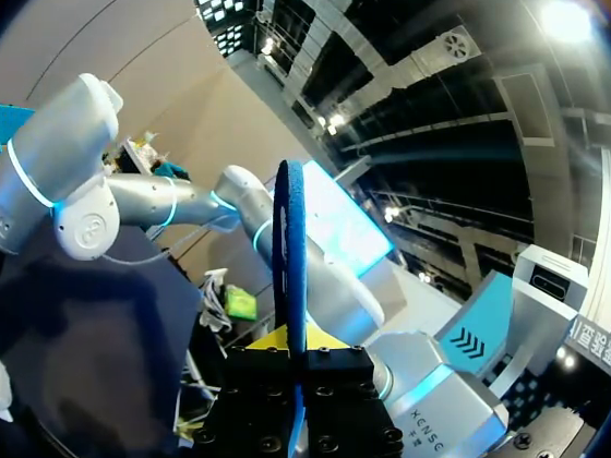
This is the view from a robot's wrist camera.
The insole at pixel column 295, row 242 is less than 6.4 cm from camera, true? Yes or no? no
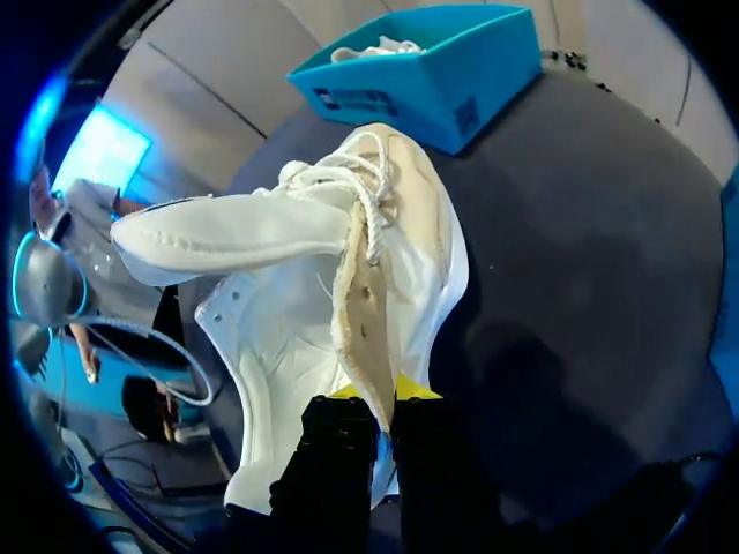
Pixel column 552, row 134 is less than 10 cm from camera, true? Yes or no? no
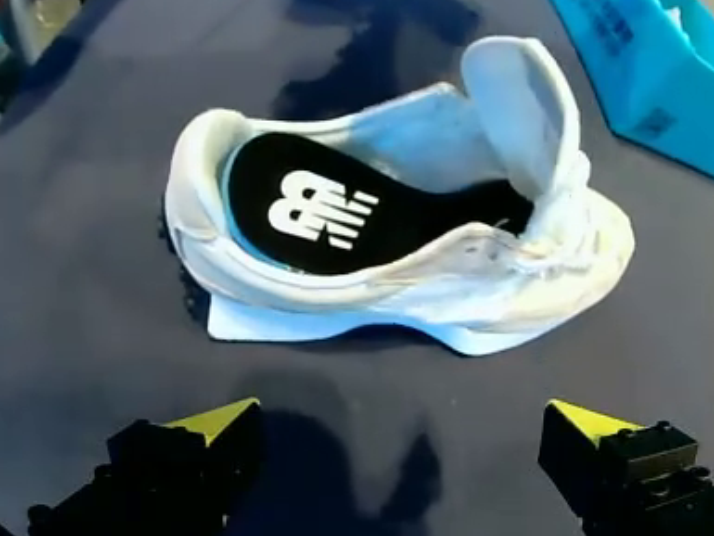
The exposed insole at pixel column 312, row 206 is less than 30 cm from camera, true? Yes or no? yes
